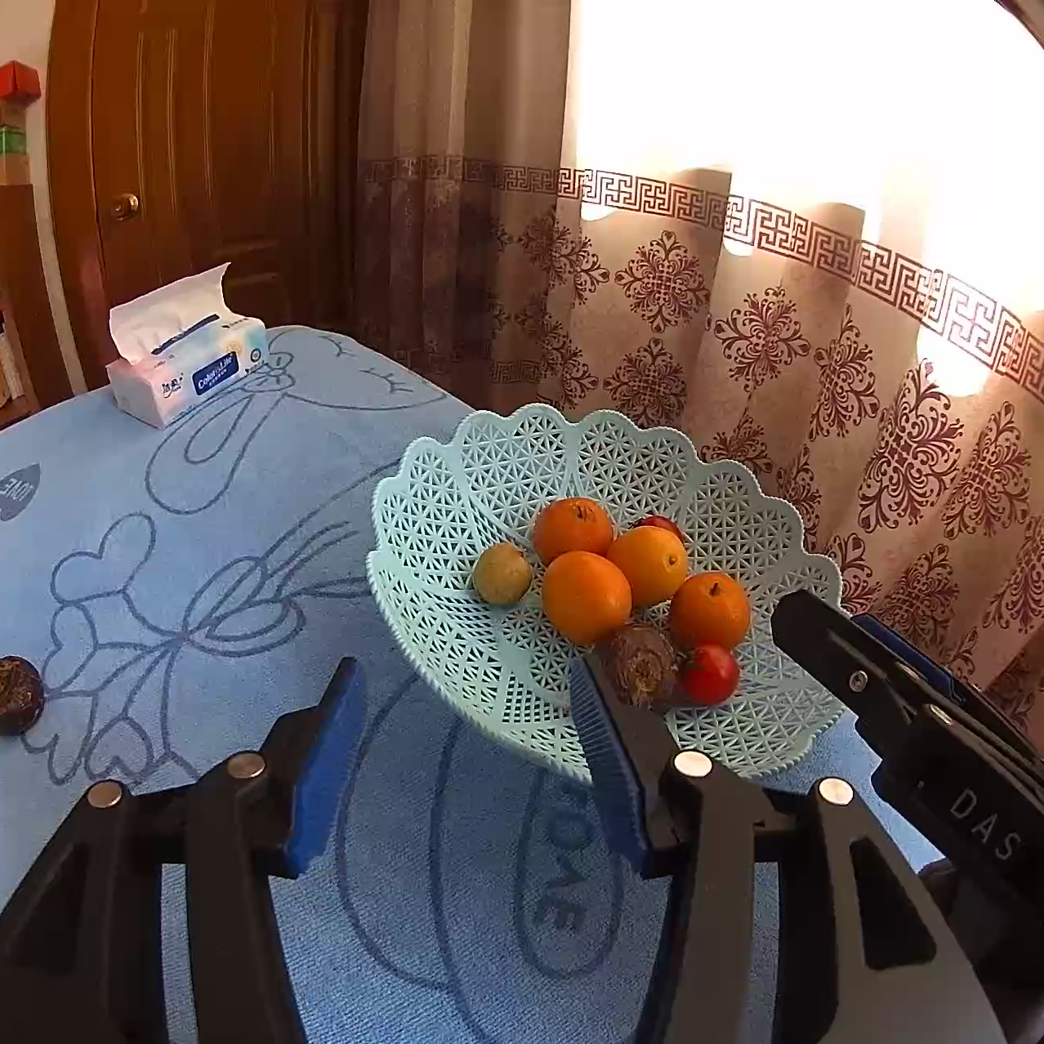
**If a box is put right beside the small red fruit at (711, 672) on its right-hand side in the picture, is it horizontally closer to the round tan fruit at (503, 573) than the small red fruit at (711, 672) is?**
no

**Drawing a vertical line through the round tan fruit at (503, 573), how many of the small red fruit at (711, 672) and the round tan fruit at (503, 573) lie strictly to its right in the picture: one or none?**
one

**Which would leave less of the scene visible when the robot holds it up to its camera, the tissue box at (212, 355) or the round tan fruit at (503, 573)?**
the tissue box

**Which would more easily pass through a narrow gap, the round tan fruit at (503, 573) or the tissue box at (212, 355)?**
the round tan fruit

